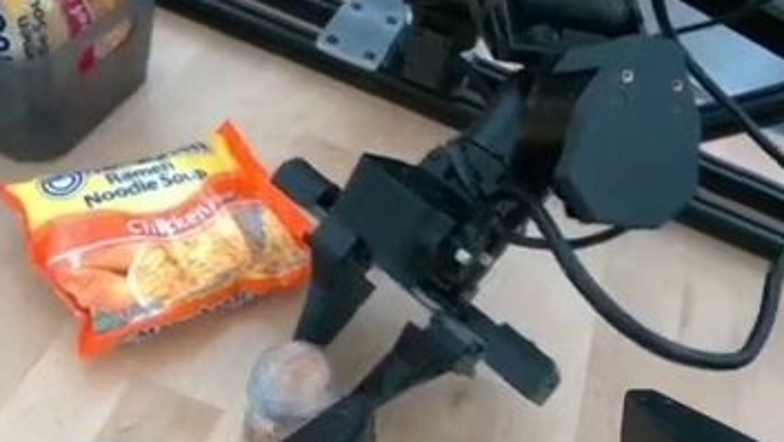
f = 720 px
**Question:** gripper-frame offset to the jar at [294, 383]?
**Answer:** 71 mm left / 95 mm down / 195 mm forward

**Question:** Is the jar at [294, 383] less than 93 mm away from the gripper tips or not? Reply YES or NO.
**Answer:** NO

